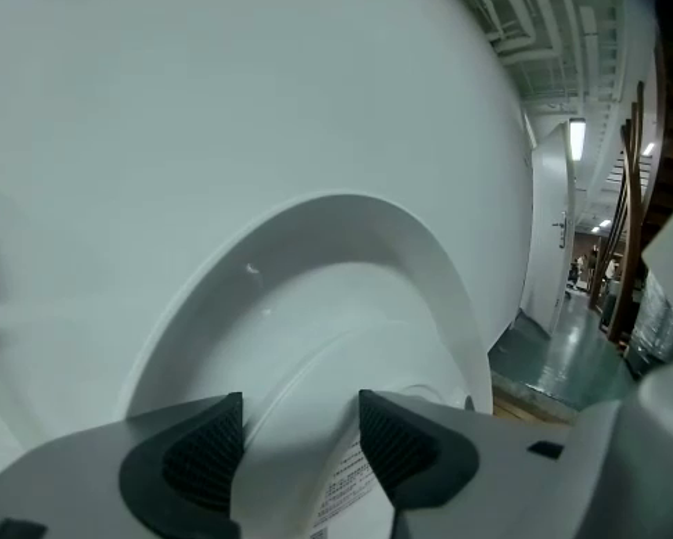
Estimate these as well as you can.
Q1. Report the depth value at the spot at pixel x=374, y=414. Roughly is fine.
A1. Depth: 7 cm.

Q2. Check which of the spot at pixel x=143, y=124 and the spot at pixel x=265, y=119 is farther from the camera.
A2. It's the spot at pixel x=265, y=119.

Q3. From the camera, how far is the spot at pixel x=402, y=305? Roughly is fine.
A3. Estimated at 18 cm.

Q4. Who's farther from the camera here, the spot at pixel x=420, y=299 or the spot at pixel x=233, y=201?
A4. The spot at pixel x=420, y=299.

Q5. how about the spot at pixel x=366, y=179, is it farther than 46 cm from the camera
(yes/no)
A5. no

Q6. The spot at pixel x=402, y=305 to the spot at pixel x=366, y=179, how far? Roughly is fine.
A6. It's about 12 cm.

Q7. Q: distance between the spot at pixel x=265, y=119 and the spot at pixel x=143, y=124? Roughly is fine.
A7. Best guess: 8 cm.

